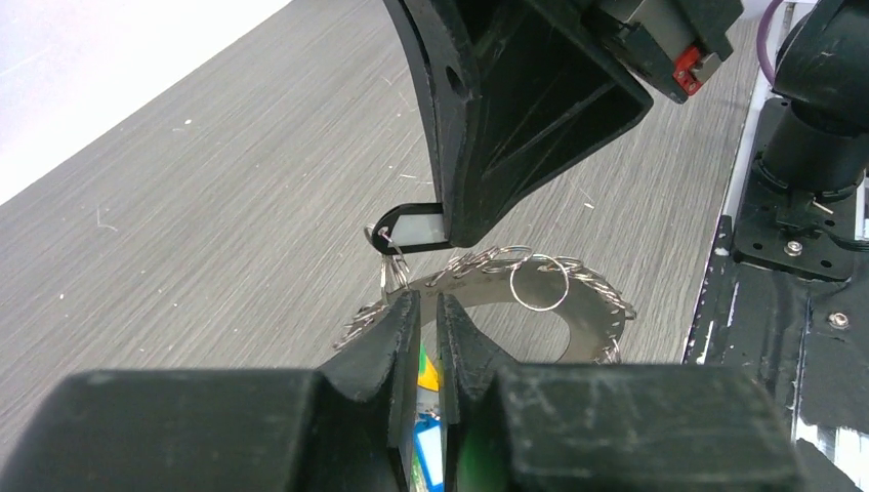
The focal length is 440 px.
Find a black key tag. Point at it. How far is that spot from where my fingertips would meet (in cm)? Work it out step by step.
Where the fingertips would meet: at (426, 302), depth ≈ 14.9 cm
Black key tag: at (408, 231), depth ≈ 15.2 cm
Ahead = object depth - fingertip depth = 15.2 - 14.9 = 0.3 cm
Right of the fingertips ≈ -0.6 cm
Down from the fingertips ≈ -2.4 cm
Straight-line distance = √(ahead² + right² + down²) = √(0.3² + (-0.6)² + (-2.4)²) = 2.5 cm
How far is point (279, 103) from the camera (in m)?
0.557
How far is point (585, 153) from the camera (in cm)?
14.1
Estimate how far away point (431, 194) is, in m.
0.412
